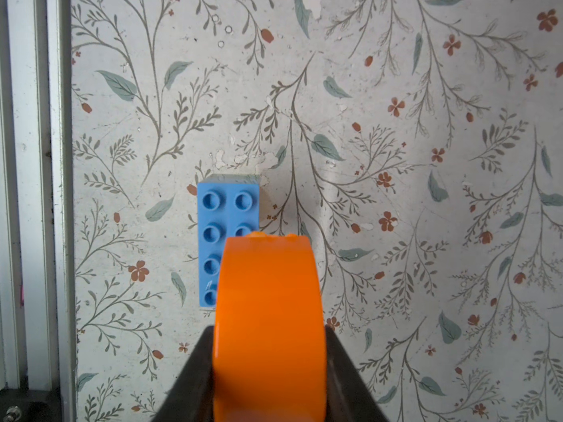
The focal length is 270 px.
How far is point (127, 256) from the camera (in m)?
0.241
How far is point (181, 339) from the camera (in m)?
0.256
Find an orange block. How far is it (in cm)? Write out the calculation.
Position in the image: (270, 376)
Edges: (214, 333), (324, 333)
Apparent size = 324 - 214 = 110 px
Actual size ~ 3.2 cm
Depth = focal length * actual size / apparent size = 270 * 3.2 / 110 = 7.9 cm
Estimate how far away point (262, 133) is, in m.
0.227
